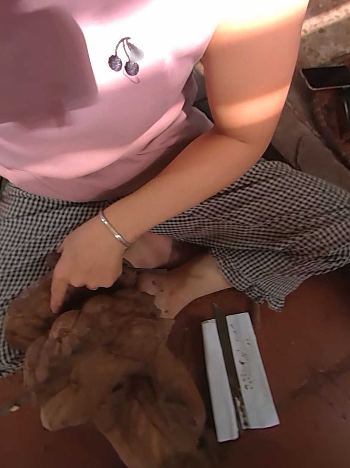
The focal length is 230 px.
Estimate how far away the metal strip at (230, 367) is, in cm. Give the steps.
Edge pixels: (217, 305), (244, 430)
Actual size ≈ 26.5 cm
Size in the image = √((244 − 217)² + (430 − 305)²) = 128 px
Depth = focal length × actual size / size in the image = 230 × 26.5 / 128 = 47.6 cm
